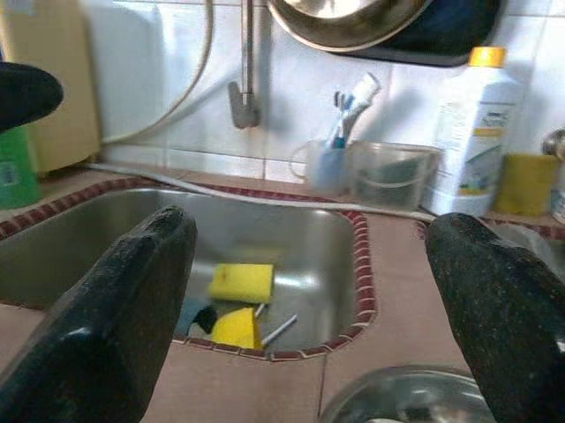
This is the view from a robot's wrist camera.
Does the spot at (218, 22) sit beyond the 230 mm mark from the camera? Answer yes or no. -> yes
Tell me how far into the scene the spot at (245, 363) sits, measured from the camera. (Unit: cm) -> Around 23.2 cm.
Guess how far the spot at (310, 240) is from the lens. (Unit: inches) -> Depth: 21.4 in.
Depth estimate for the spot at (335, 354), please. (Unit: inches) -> Its depth is about 9.7 in.
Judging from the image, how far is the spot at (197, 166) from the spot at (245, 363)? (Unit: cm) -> Approximately 46.5 cm.
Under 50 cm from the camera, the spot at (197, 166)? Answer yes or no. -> no
